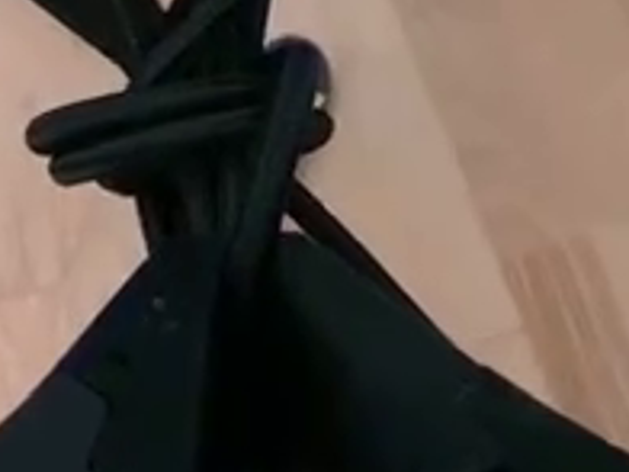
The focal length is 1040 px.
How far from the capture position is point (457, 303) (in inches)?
12.77

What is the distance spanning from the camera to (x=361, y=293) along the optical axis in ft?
0.301

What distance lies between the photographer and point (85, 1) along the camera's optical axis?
0.426ft

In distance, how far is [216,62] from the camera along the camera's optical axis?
118mm

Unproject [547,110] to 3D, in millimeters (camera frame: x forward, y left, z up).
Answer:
(341, -72, 40)

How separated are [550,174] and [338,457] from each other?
0.261 meters

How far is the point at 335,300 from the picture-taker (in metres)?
0.091

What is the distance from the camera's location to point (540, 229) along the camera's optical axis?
326mm

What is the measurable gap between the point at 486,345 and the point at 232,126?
0.708 feet

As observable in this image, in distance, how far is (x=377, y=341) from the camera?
0.082 metres

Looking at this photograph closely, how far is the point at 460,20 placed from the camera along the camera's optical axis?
36.2cm

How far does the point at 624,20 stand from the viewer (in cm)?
34.7

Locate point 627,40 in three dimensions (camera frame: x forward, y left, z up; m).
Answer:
(0.344, -0.098, 0.063)

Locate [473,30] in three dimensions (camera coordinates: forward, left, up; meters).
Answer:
(0.360, -0.053, 0.070)
